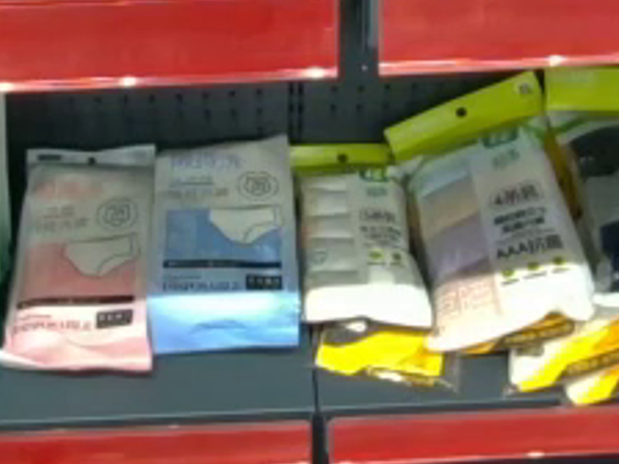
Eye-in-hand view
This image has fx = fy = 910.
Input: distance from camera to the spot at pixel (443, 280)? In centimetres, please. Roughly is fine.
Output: approx. 71 centimetres
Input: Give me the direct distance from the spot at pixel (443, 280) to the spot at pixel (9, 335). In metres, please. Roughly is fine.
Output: approx. 0.33 metres
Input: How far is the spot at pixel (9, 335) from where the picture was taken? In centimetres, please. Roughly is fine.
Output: approx. 69 centimetres
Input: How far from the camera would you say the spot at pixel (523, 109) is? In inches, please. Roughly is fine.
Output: approx. 29 inches
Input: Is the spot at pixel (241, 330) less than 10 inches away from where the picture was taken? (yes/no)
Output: no
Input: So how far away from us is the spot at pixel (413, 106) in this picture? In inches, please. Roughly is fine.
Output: approx. 31 inches
